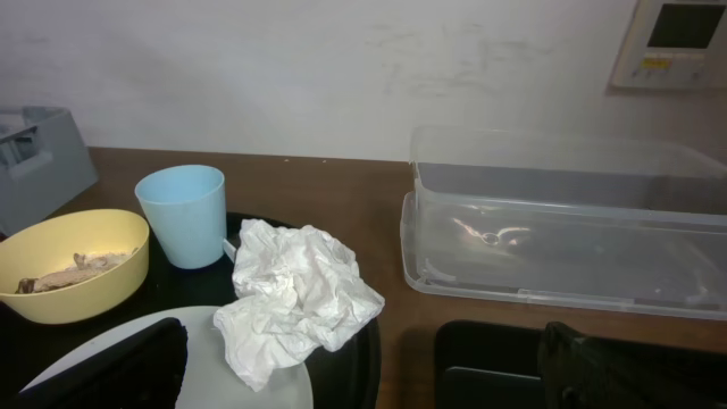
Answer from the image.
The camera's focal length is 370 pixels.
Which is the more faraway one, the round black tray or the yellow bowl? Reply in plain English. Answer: Of the round black tray and the yellow bowl, the more remote from the camera is the yellow bowl.
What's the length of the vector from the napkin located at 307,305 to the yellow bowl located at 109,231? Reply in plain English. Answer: The 3D distance between the napkin located at 307,305 and the yellow bowl located at 109,231 comes to 0.235m.
